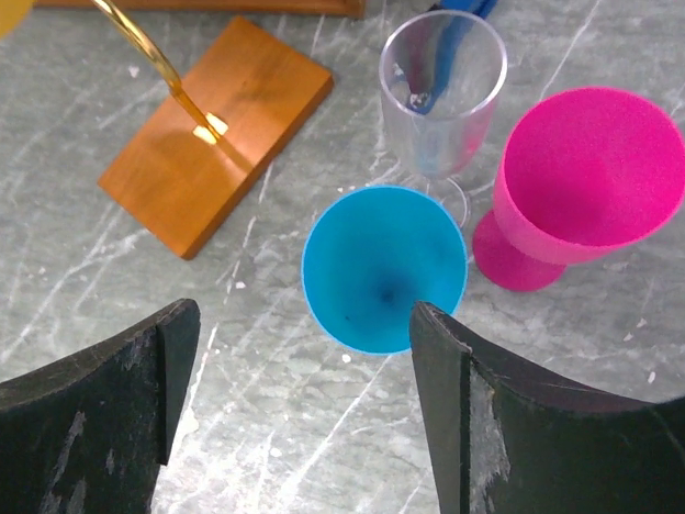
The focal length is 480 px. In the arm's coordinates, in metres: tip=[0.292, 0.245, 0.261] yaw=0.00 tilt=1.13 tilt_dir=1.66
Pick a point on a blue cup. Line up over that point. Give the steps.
Blue cup: pixel (385, 252)
Spot straight below the gripper: (347, 338)
Offset right in the image: about 0.018 m
Offset up in the image: about 0.057 m
Image right, in the arm's axes = (cos(yaw), sin(yaw)) = (cos(0.00), sin(0.00)) = (1.000, 0.000)
Image up, in the arm's axes = (-sin(yaw), cos(yaw)) = (0.000, 1.000)
Move = offset right * image right + offset up * image up = 0.018 * (1.000, 0.000) + 0.057 * (0.000, 1.000) = (0.018, 0.057) m
New position = tip + move = (0.292, 0.245) + (0.018, 0.057) = (0.310, 0.302) m
Distance to move = sqrt(0.018^2 + 0.057^2) = 0.060 m
Lined up before moving (within 0.02 m)? 0.060 >= 0.02, so no
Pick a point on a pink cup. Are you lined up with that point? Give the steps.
Pink cup: pixel (592, 180)
Spot straight below the gripper: (347, 338)
Offset right in the image: about 0.144 m
Offset up in the image: about 0.096 m
Image right, in the arm's axes = (cos(yaw), sin(yaw)) = (cos(0.00), sin(0.00)) = (1.000, 0.000)
Image up, in the arm's axes = (-sin(yaw), cos(yaw)) = (0.000, 1.000)
Move = offset right * image right + offset up * image up = 0.144 * (1.000, 0.000) + 0.096 * (0.000, 1.000) = (0.144, 0.096) m
New position = tip + move = (0.292, 0.245) + (0.144, 0.096) = (0.436, 0.341) m
Distance to move = sqrt(0.144^2 + 0.096^2) = 0.173 m
Lined up (within 0.02 m)? 0.173 >= 0.02, so no
